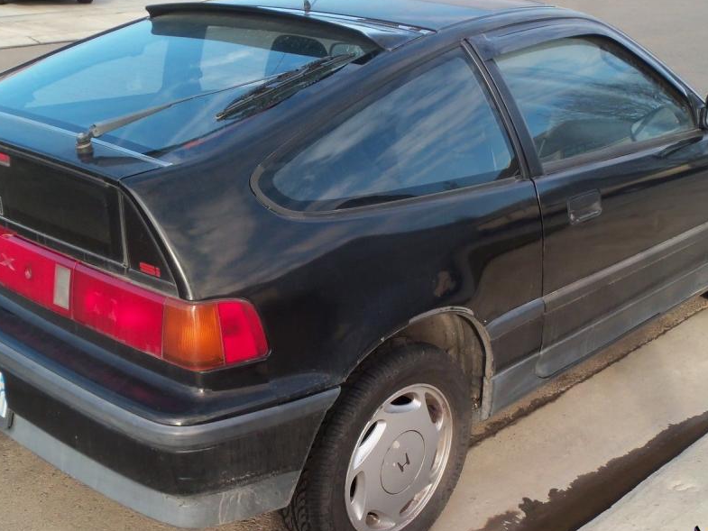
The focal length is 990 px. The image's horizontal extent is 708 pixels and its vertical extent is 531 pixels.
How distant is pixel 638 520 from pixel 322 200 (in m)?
1.54

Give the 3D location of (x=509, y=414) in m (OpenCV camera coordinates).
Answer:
(0.65, 0.62, 4.13)

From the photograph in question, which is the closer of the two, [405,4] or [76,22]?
[405,4]

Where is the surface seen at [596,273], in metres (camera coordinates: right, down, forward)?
(0.89, 0.03, 3.66)

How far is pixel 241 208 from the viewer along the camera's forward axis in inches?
103

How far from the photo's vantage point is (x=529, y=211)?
10.8 feet

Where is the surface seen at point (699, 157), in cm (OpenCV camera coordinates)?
(143, -45, 413)

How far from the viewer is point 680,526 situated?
3.25m

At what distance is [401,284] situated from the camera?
2.87 metres

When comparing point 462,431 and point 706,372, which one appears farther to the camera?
point 706,372

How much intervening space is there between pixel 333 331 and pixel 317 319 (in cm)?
6

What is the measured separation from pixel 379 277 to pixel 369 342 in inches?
7.4

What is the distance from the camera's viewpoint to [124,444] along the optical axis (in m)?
2.55

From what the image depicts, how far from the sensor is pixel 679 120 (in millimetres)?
4151

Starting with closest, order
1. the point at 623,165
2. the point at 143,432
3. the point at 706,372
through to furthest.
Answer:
1. the point at 143,432
2. the point at 623,165
3. the point at 706,372

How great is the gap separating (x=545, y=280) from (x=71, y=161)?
5.38 ft

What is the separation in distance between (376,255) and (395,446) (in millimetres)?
612

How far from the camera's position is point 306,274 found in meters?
2.64

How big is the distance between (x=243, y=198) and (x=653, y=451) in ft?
7.10

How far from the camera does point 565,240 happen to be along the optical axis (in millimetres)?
3441

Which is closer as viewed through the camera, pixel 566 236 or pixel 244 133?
pixel 244 133

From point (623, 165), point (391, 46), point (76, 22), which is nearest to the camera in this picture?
point (391, 46)

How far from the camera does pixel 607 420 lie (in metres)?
4.12
